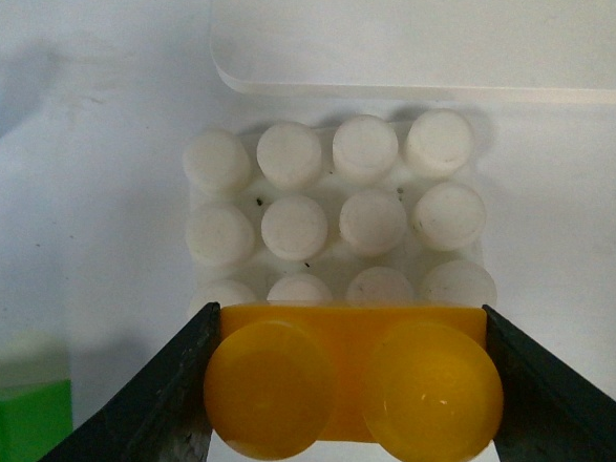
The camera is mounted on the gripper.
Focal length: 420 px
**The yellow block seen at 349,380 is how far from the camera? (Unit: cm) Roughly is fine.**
9

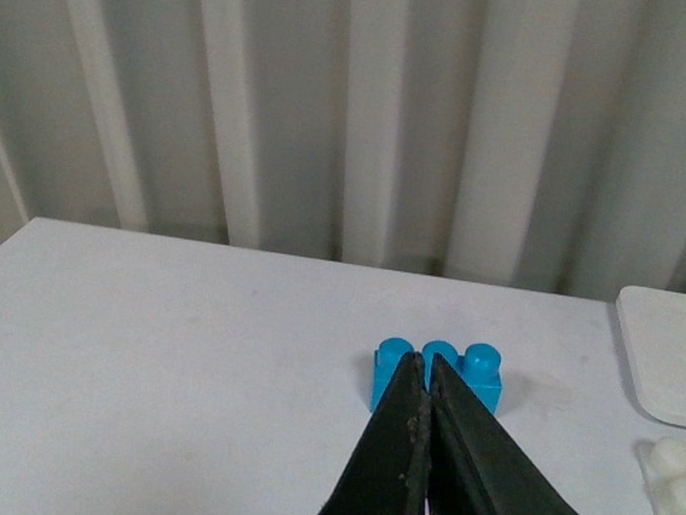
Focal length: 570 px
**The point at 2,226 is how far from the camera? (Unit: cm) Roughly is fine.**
80

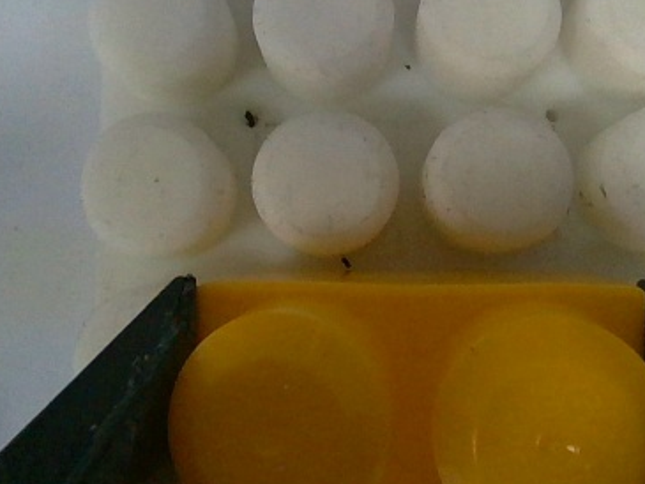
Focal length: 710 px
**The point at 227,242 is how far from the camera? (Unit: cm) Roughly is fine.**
13

